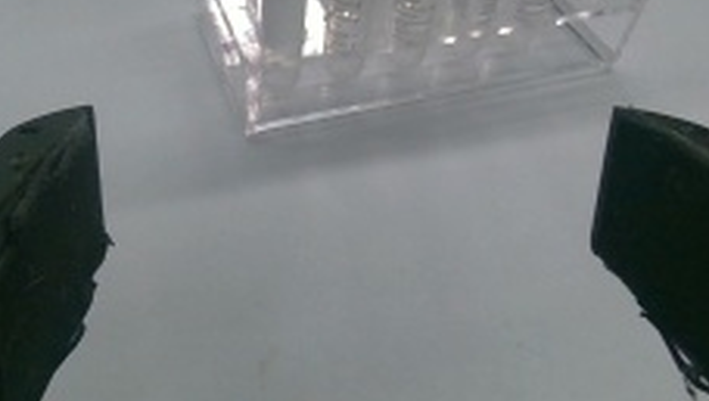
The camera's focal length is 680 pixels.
Is pixel (150, 132) or pixel (486, 390) the nearer one? Tell me briefly.
Closer: pixel (486, 390)
How far is pixel (486, 390) away from pixel (480, 191)? Answer in a sentence.
The distance is about 69 mm.
From the camera, how far is pixel (468, 299)? Tell me briefly.
Estimated at 202 mm.
Checking: how far is pixel (371, 278) from my camera right now? Answer in a sentence.
I'd estimate 203 mm.
